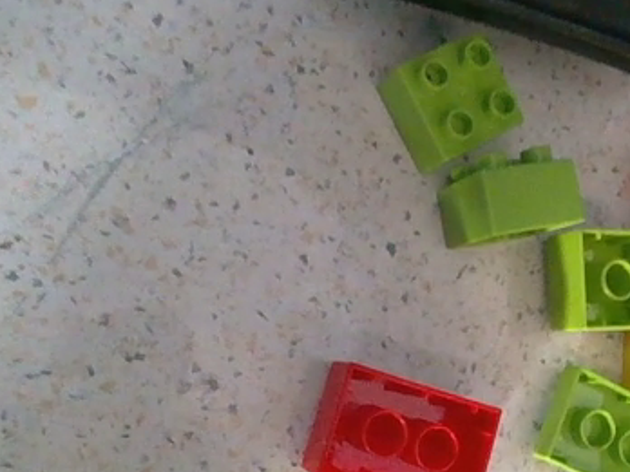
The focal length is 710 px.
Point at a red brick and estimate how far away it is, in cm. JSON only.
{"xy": [402, 438], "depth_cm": 19.4}
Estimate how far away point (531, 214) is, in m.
0.203
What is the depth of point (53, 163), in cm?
19.0
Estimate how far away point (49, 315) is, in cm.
18.6
